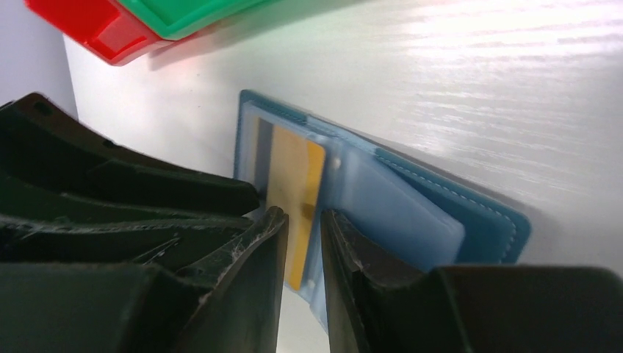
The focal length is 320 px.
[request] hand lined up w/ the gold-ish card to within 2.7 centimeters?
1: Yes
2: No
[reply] 1
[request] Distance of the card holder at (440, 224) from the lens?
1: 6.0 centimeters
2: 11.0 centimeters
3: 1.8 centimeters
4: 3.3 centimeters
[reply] 2
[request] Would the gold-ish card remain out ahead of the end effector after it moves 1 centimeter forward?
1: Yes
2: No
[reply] 1
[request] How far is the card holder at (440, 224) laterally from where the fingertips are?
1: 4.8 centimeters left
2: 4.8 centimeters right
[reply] 2
